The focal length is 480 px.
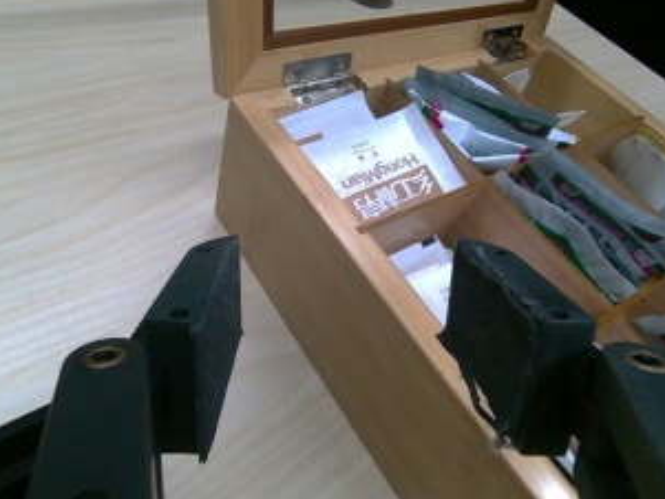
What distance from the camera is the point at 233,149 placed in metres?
0.21

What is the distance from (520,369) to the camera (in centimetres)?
7.9

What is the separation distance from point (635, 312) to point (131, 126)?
27.7 centimetres

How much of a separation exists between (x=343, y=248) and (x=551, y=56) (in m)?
0.23

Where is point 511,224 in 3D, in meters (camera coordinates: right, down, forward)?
(0.074, -0.011, 0.202)

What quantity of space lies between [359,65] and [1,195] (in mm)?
183

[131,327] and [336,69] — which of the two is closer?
[131,327]

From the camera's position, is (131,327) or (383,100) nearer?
(131,327)

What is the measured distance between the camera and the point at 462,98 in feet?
0.76

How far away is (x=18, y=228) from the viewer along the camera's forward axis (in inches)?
8.47

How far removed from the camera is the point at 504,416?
0.274 ft

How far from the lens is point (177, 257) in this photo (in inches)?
9.00

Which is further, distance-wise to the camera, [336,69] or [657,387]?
[336,69]

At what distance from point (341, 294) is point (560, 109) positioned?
0.721ft

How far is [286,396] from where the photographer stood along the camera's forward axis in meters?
0.20

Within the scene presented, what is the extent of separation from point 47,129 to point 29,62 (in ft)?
0.20

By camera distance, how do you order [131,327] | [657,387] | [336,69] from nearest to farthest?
[657,387], [131,327], [336,69]

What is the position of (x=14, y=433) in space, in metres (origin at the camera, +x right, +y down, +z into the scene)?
(-0.043, 0.025, 0.062)

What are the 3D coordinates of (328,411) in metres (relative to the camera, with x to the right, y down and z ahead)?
(-0.002, 0.069, 0.204)

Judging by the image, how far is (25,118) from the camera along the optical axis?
255 millimetres

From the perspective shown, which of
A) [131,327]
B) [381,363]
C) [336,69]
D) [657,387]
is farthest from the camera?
[336,69]

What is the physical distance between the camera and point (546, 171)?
0.22m

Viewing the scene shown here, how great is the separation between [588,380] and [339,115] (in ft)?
0.54
